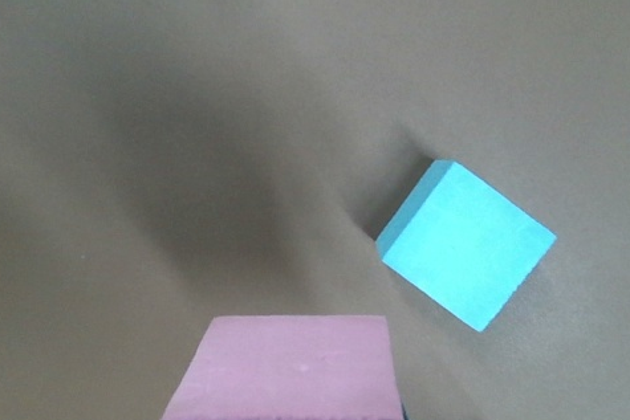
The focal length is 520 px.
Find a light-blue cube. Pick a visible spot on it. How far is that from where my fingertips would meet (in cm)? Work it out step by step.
Where the fingertips would meet: at (294, 416), depth ≈ 16.4 cm
Light-blue cube: at (455, 240), depth ≈ 24.2 cm
Ahead = object depth - fingertip depth = 24.2 - 16.4 = 7.8 cm
Right of the fingertips ≈ 7.1 cm
Down from the fingertips ≈ -5.5 cm
Distance = √(ahead² + right² + down²) = √(7.8² + 7.1² + (-5.5)²) = 11.9 cm
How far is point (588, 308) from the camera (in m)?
0.300
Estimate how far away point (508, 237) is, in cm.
24.0
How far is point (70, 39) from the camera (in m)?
0.294
